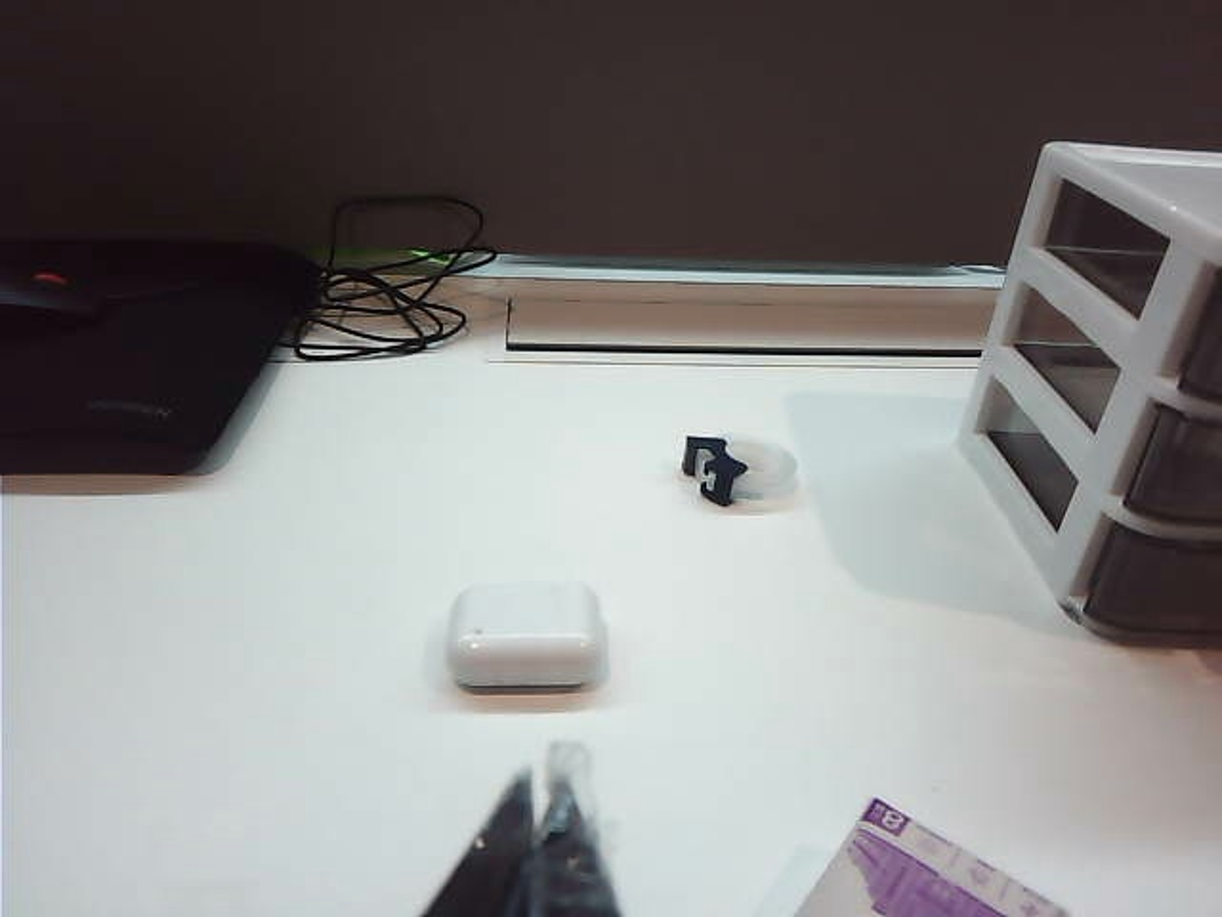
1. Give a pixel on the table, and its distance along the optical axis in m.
x=249, y=726, 0.285 m
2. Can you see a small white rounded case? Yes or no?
yes
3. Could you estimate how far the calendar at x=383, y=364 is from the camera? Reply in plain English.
I can't find the calendar in this picture.
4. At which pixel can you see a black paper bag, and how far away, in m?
This image doesn't seem to have a black paper bag in it.
